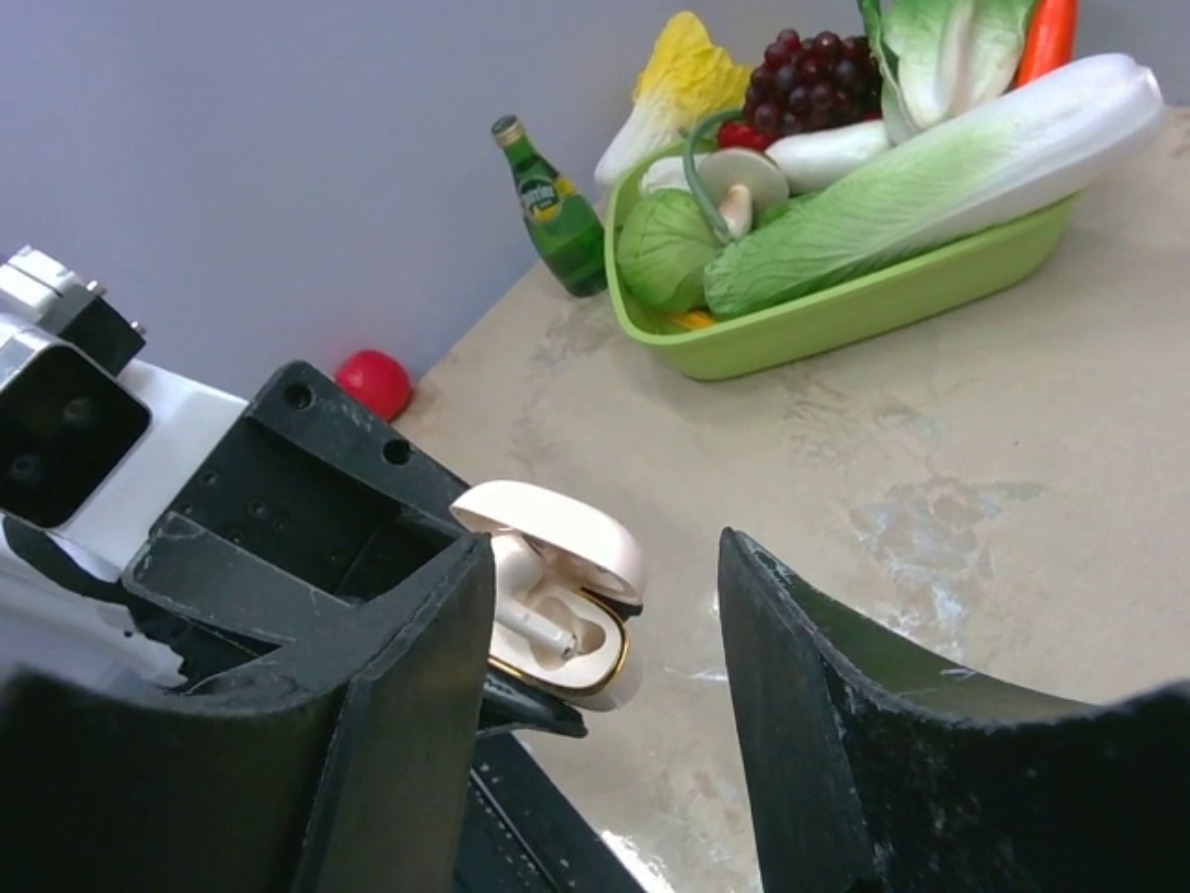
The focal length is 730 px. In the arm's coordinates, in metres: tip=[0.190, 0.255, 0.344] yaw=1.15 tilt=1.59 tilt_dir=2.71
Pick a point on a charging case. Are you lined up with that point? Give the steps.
Charging case: at (592, 557)
Where the gripper would land if it went straight down: (616, 562)
Gap right in the image ≈ -0.005 m
Gap up in the image ≈ 0.002 m
Image right, in the arm's axes = (cos(yaw), sin(yaw)) = (cos(1.15), sin(1.15)) = (0.408, 0.913)
Image up, in the arm's axes = (-sin(yaw), cos(yaw)) = (-0.913, 0.408)
Move = gap right × image right + gap up × image up = -0.005 × (0.408, 0.913) + 0.002 × (-0.913, 0.408) = (-0.004, -0.004) m
Target = tip + move = (0.190, 0.255) + (-0.004, -0.004) = (0.186, 0.251) m
Distance to move = √((-0.004)² + (-0.004)²) = 0.006 m
Lined up (within 0.02 m)? 0.006 < 0.02, so yes
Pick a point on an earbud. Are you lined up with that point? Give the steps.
Earbud: at (517, 566)
Where the gripper would land if it went straight down: (616, 562)
Gap right in the image ≈ -0.024 m
Gap up in the image ≈ 0.006 m
Image right, in the arm's axes = (cos(yaw), sin(yaw)) = (cos(1.15), sin(1.15)) = (0.408, 0.913)
Image up, in the arm's axes = (-sin(yaw), cos(yaw)) = (-0.913, 0.408)
Move = gap right × image right + gap up × image up = -0.024 × (0.408, 0.913) + 0.006 × (-0.913, 0.408) = (-0.015, -0.019) m
Target = tip + move = (0.190, 0.255) + (-0.015, -0.019) = (0.175, 0.236) m
Distance to move = √((-0.015)² + (-0.019)²) = 0.024 m
Lined up (within 0.02 m)? 0.024 ≥ 0.02, so no
